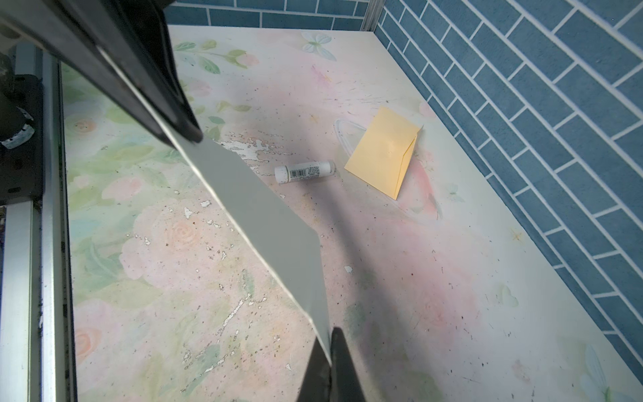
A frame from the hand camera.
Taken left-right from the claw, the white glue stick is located 2.8 cm left.
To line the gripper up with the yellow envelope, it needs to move 11.3 cm right.
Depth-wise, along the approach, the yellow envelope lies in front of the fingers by 38.9 cm.
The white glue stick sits 36.8 cm from the camera.
